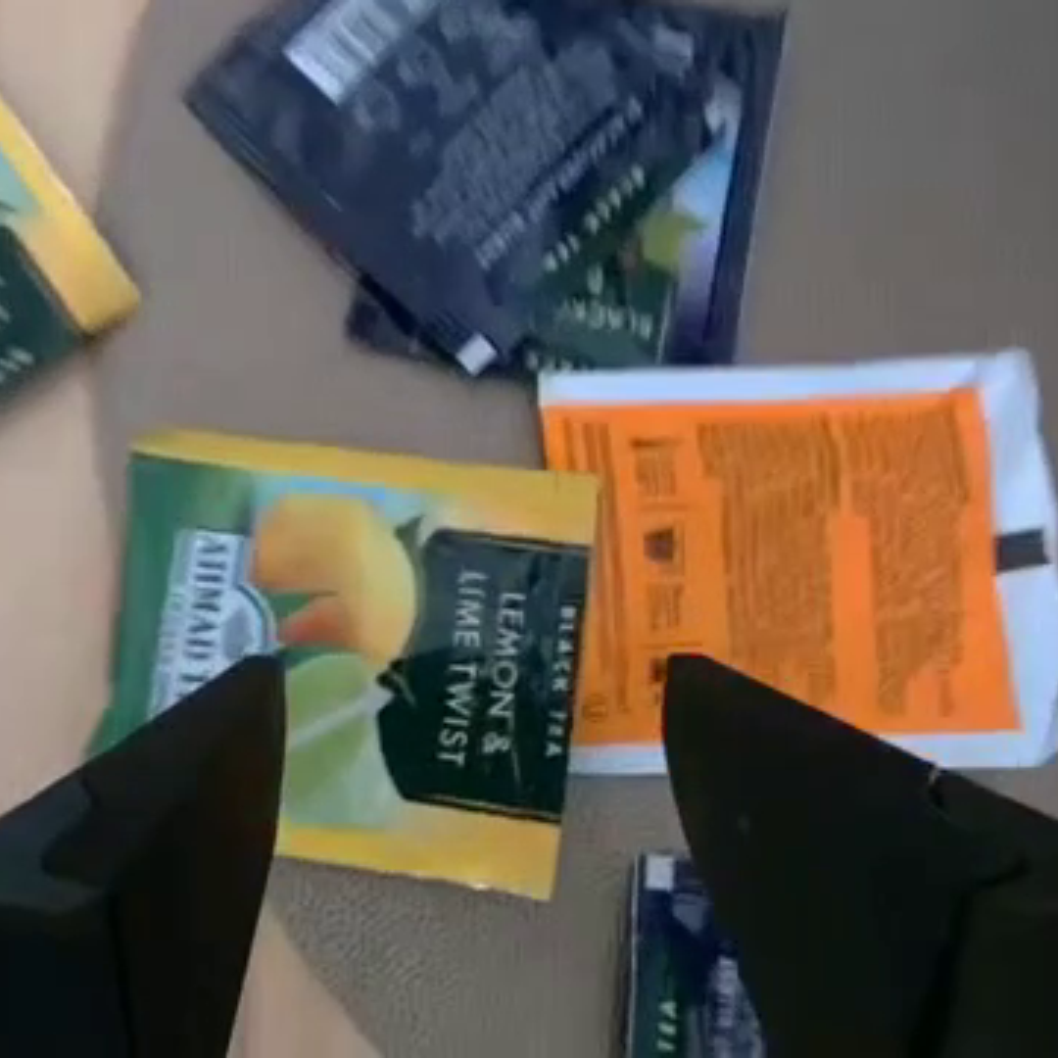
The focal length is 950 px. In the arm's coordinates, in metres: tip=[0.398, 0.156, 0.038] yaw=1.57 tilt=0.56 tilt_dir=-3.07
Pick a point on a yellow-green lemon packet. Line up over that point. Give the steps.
Yellow-green lemon packet: pixel (339, 692)
Spot straight below the gripper: (470, 714)
Error right in the picture ≈ -0.020 m
Error up in the picture ≈ 0.003 m
Picture right, in the arm's axes = (cos(yaw), sin(yaw)) = (cos(1.57), sin(1.57)) = (0.001, 1.000)
Picture up, in the arm's axes = (-sin(yaw), cos(yaw)) = (-1.000, 0.001)
Move = error right × picture right + error up × picture up = -0.020 × (0.001, 1.000) + 0.003 × (-1.000, 0.001) = (-0.003, -0.020) m
Target = tip + move = (0.398, 0.156) + (-0.003, -0.020) = (0.395, 0.136) m
Distance to move = √((-0.003)² + (-0.020)²) = 0.02022 m
Lined up before the move (within 0.02 m)? 0.02022 ≥ 0.02, so no
